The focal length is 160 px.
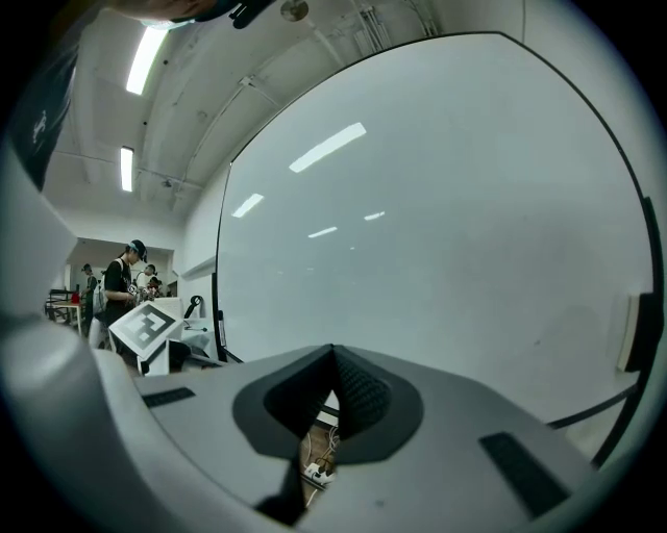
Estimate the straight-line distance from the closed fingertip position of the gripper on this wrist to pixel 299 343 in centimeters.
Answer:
22.0

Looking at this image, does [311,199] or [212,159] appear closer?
[311,199]

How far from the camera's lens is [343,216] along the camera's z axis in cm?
25.4

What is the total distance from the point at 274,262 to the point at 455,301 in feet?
1.105

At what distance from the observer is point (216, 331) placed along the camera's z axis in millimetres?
502

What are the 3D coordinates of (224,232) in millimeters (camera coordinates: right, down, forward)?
(-407, -120, 505)

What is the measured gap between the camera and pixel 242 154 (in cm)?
51.2

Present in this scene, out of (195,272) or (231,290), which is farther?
(195,272)

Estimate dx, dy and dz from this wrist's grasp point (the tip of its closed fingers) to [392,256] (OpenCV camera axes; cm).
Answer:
(8.6, -6.5, 10.4)

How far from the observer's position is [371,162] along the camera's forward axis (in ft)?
0.757

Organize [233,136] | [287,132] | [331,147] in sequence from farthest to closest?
[233,136], [287,132], [331,147]

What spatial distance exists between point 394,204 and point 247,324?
1.490 feet

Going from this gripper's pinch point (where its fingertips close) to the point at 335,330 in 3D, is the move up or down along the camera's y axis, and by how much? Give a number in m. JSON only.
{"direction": "down", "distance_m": 0.056}

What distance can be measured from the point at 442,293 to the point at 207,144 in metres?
2.732

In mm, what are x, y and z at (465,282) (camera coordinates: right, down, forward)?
(159, 22, 160)

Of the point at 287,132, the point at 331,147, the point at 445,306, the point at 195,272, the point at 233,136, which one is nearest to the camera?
the point at 445,306

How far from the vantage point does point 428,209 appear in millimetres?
186

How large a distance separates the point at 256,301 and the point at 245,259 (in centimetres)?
12.6

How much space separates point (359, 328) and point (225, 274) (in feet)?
1.588

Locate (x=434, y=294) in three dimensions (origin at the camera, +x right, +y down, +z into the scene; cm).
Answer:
(12.6, 3.7, 17.9)

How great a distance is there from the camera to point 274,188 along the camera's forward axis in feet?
1.180

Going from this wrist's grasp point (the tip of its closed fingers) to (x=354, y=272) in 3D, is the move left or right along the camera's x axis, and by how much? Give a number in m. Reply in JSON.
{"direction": "right", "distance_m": 0.037}

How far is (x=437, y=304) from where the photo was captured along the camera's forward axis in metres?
0.176

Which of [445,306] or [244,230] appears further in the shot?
[244,230]

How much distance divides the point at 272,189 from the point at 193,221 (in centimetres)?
318.6

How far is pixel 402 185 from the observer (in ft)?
0.670

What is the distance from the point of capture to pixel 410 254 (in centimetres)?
19.8
